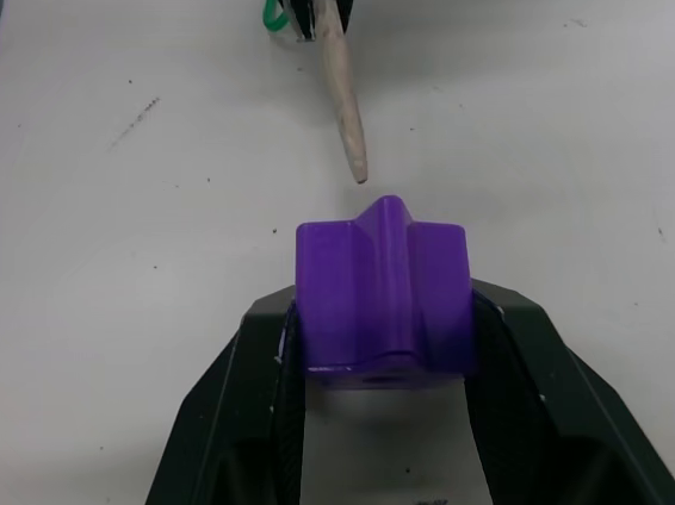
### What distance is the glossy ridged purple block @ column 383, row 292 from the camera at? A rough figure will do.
The glossy ridged purple block @ column 383, row 292 sits about 0.07 meters away.

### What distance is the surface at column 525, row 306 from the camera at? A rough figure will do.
The surface at column 525, row 306 sits about 0.08 meters away.

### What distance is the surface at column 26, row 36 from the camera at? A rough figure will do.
The surface at column 26, row 36 sits about 0.13 meters away.

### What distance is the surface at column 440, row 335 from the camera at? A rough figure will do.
The surface at column 440, row 335 sits about 0.08 meters away.

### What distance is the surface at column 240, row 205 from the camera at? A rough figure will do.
The surface at column 240, row 205 sits about 0.11 meters away.

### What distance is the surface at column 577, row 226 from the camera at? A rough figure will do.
The surface at column 577, row 226 sits about 0.11 meters away.

